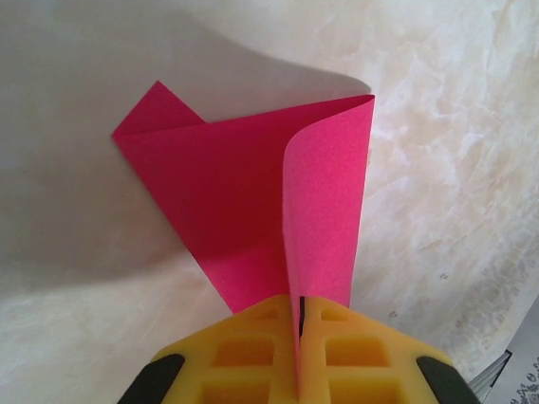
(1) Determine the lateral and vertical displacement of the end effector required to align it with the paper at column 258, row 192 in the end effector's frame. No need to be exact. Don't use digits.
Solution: One centimetre left / two centimetres up.
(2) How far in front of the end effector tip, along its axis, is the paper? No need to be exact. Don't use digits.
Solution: Two centimetres.
